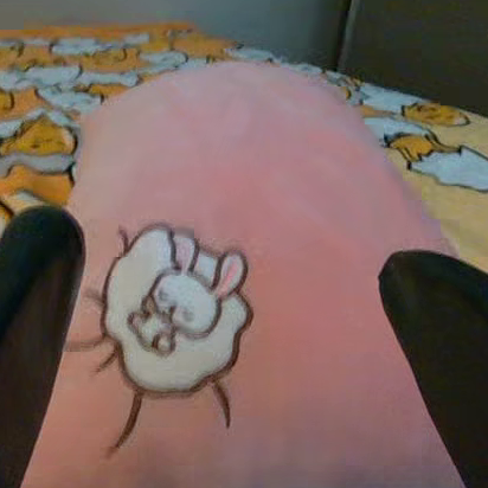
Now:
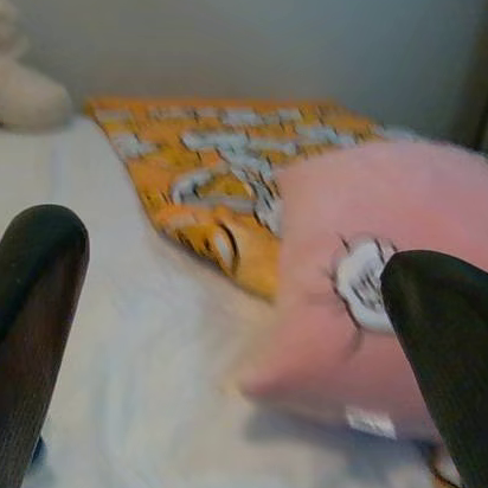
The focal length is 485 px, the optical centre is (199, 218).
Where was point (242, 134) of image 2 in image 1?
[74, 65]
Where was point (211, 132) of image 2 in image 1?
[35, 65]
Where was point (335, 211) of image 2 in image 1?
[119, 185]
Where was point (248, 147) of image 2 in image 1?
[77, 81]
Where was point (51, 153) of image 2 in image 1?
out of view
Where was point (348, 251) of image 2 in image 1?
[128, 254]
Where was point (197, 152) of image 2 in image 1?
[10, 92]
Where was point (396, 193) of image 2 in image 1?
[203, 150]
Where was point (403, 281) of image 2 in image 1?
on the gripper
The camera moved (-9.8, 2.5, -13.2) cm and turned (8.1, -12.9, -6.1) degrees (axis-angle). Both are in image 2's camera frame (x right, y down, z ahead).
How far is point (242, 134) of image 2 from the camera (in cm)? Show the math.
In image 1: (74, 65)
Lens distortion: small
Corrected for the turn = (74, 65) rotated by (-8.1, 12.9, 6.1) degrees = (200, 135)
Shift in x = 200 − 242 = -42 px
Pixels from centre = 200 − 199 = 1 px
Depth = (focal length × move right − pixels from centre × move ahead) / shift = (485 × (-9.8) − 1 × (-13.2)) / (-42) = (-4753 − (-13.2)) / (-42) = -4739.8 / (-42) = 112.9 cm
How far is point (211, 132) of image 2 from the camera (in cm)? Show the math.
In image 1: (35, 65)
Lens distortion: small
Corrected for the turn = (35, 65) rotated by (-8.1, 12.9, 6.1) degrees = (165, 133)
Shift in x = 165 − 211 = -46 px
Pixels from centre = 165 − 199 = -34 px
Depth = (focal length × move right − pixels from centre × move ahead) / shift = (485 × (-9.8) − (-34) × (-13.2)) / (-46) = (-4753 − 448.8) / (-46) = -5201.8 / (-46) = 113.1 cm
